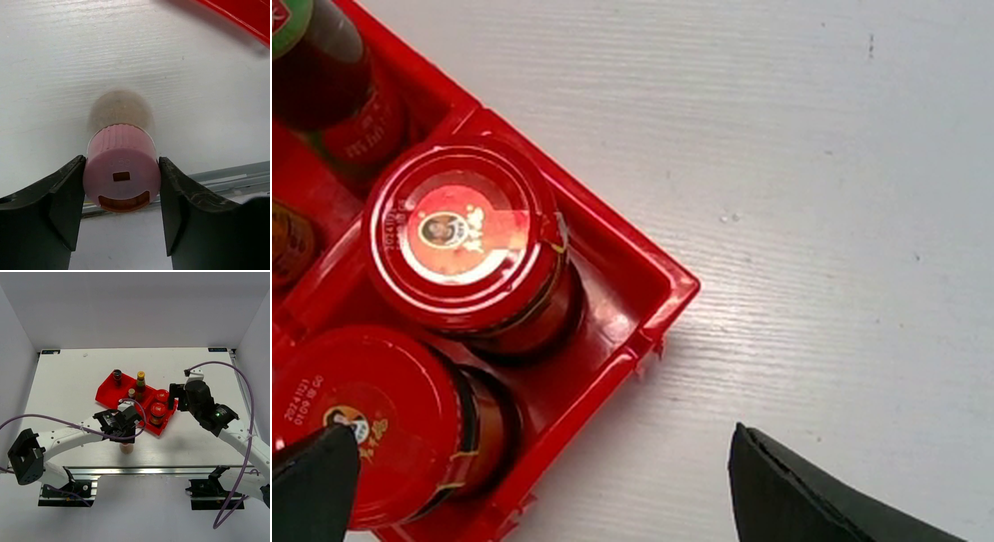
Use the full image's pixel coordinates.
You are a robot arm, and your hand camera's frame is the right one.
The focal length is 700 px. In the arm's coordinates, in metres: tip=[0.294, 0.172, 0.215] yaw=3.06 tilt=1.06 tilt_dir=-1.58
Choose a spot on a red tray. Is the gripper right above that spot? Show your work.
Red tray: pixel (663, 295)
Where the gripper would land: (610, 466)
Offset right in the picture ≈ 0.028 m
Offset up in the picture ≈ 0.066 m
Picture right, in the arm's axes = (cos(yaw), sin(yaw)) = (cos(3.06), sin(3.06)) = (-0.997, 0.082)
Picture up, in the arm's axes = (-sin(yaw), cos(yaw)) = (-0.082, -0.997)
Move = offset right · picture right + offset up · picture up = 0.028 · (-0.997, 0.082) + 0.066 · (-0.082, -0.997) = (-0.033, -0.064) m
New position = tip + move = (0.294, 0.172) + (-0.033, -0.064) = (0.261, 0.108) m
Distance to move = √((-0.033)² + (-0.064)²) = 0.072 m
Lined up (within 0.02 m)? 0.072 ≥ 0.02, so no
